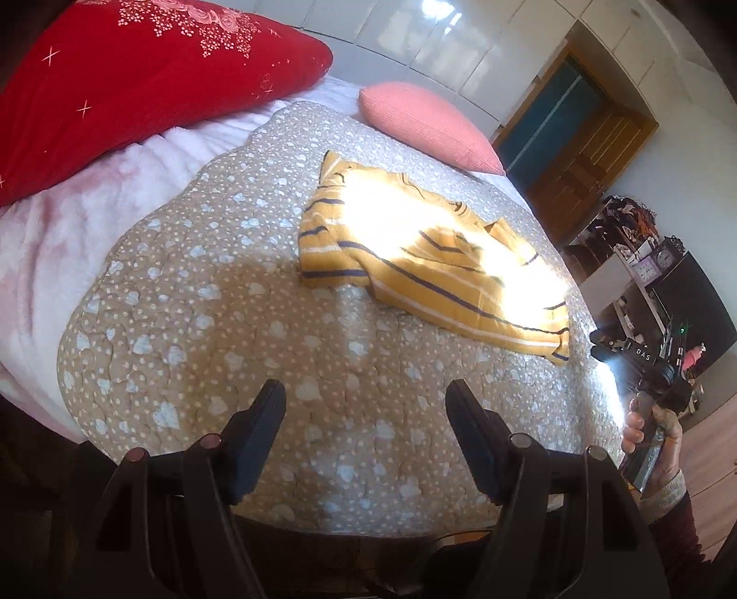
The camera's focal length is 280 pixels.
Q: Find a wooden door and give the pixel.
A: [581, 152]
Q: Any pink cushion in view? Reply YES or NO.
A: YES
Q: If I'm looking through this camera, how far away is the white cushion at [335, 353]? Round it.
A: not in the image
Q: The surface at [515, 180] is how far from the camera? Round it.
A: approximately 284 centimetres
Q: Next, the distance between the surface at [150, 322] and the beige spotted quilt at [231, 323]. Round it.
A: approximately 6 centimetres
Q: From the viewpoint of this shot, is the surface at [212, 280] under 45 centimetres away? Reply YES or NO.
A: YES
